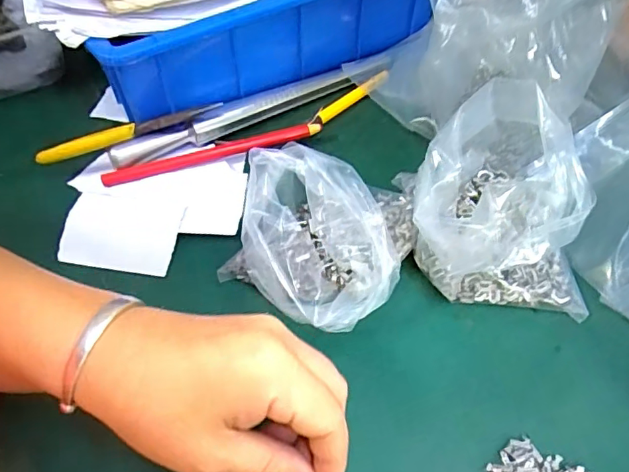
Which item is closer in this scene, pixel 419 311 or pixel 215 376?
pixel 215 376

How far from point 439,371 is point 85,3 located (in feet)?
1.021

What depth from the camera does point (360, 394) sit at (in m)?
0.279

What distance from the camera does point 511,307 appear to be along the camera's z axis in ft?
1.018

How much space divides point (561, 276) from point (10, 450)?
12.55 inches

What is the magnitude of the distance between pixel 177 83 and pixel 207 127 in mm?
37

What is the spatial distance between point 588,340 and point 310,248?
0.171 m

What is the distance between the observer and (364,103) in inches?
16.52

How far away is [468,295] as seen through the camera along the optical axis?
311 millimetres

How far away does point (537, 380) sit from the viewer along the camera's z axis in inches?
11.37

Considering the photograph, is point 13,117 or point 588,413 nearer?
point 588,413

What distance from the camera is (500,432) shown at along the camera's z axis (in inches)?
10.70

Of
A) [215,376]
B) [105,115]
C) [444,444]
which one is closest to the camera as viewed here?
[215,376]

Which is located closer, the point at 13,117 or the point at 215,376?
the point at 215,376

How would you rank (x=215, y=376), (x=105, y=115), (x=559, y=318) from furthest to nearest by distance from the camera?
(x=105, y=115) → (x=559, y=318) → (x=215, y=376)

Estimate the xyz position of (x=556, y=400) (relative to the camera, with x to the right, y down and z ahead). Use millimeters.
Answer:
(132, 90, 282)

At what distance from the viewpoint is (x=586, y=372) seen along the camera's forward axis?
0.957 feet

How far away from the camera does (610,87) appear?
382mm

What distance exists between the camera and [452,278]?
0.309 m

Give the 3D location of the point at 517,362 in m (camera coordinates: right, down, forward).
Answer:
(0.116, 0.072, 0.295)

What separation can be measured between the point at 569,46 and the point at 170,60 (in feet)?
0.831

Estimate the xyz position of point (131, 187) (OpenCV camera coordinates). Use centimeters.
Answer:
(-12.7, -3.3, 35.7)
